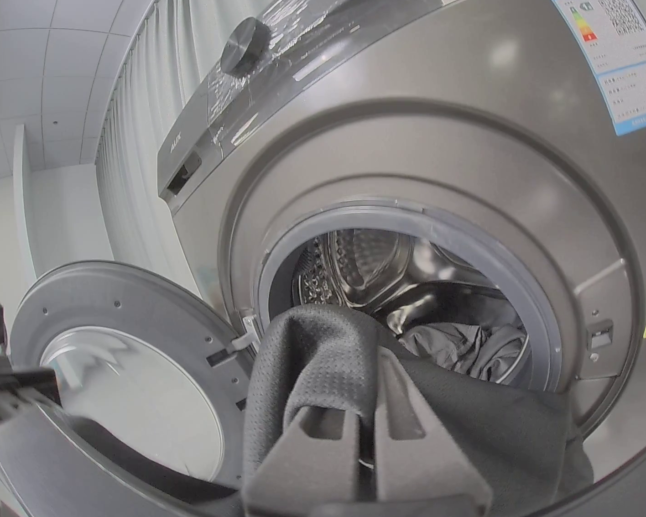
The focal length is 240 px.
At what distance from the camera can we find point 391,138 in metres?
0.145

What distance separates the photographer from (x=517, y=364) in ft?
0.681

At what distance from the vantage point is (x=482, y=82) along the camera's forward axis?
0.312 feet

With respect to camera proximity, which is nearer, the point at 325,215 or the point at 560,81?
the point at 560,81

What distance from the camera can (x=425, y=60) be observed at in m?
0.107

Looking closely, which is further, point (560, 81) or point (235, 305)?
point (235, 305)

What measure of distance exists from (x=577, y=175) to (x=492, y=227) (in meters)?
0.064

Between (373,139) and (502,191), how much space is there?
9.5cm

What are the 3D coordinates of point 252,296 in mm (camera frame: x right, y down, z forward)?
(-93, 51, 316)

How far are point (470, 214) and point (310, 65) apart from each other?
16.5 centimetres

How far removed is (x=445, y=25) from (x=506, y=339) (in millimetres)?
388

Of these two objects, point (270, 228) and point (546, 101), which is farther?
point (270, 228)

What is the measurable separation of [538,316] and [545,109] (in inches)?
5.43

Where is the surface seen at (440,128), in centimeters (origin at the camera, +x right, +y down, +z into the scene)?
(7.3, -8.1, 12.4)

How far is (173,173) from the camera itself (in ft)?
1.038

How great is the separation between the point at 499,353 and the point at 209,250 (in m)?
0.454

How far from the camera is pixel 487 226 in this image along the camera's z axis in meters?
0.132

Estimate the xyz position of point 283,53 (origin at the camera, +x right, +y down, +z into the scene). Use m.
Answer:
(-0.039, -0.166, 0.153)

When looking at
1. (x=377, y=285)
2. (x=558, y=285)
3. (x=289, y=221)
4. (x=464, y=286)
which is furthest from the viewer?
(x=377, y=285)

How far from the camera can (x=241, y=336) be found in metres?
0.336

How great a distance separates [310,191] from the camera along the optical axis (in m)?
0.204

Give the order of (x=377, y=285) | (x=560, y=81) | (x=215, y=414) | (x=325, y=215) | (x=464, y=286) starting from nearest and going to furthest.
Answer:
(x=560, y=81)
(x=325, y=215)
(x=215, y=414)
(x=464, y=286)
(x=377, y=285)

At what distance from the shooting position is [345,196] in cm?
18.6
